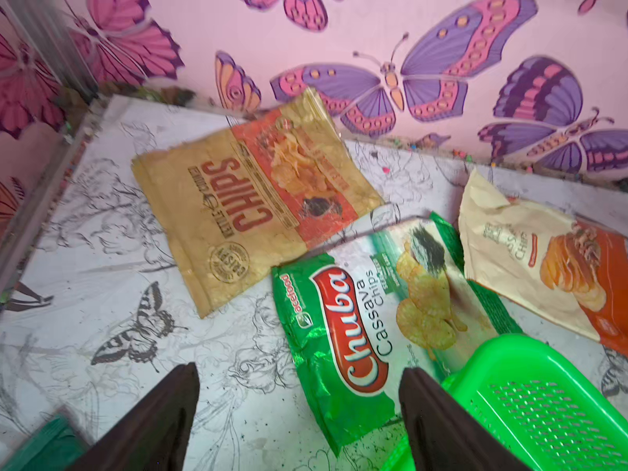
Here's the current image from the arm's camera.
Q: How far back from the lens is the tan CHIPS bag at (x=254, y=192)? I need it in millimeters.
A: Approximately 348 millimeters
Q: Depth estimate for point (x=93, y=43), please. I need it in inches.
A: Approximately 13.0 inches
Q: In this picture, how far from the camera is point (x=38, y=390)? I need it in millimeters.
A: Approximately 239 millimeters
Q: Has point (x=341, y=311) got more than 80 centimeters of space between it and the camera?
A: No
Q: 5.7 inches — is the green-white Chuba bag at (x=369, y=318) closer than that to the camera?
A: No
